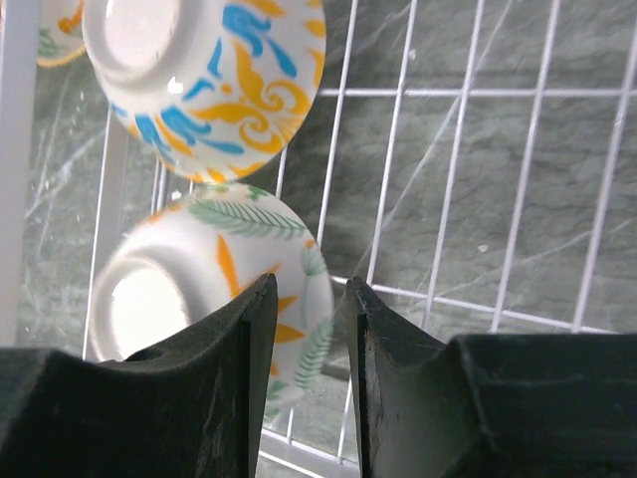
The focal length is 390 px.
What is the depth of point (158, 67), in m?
0.147
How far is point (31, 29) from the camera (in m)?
0.173
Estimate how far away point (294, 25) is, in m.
0.159
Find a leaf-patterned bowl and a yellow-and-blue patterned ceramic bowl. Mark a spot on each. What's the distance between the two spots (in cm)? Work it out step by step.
Leaf-patterned bowl: at (191, 258), depth: about 15.2 cm
Yellow-and-blue patterned ceramic bowl: at (209, 80), depth: about 15.1 cm
Gap in the image plane: about 6.9 cm
Depth gap = 15.2 - 15.1 = 0.1 cm
Straight-line distance = sqrt(gap in the image plane^2 + depth gap^2) = sqrt(6.9^2 + 0.1^2) = 6.9 cm
